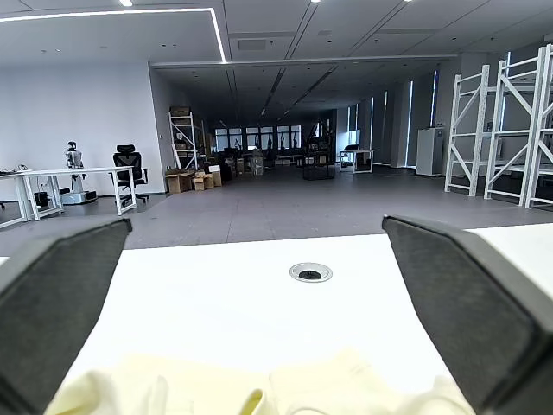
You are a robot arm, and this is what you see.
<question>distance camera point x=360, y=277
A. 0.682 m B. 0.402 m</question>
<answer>B</answer>
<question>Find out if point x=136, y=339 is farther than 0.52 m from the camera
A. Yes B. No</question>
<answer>B</answer>
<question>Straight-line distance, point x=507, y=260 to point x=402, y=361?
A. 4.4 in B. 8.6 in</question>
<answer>B</answer>
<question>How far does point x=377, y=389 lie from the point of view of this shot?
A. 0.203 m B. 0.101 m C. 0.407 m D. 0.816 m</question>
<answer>A</answer>
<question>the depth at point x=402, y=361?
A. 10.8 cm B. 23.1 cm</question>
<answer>B</answer>
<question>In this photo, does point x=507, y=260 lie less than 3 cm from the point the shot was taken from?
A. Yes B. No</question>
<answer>B</answer>
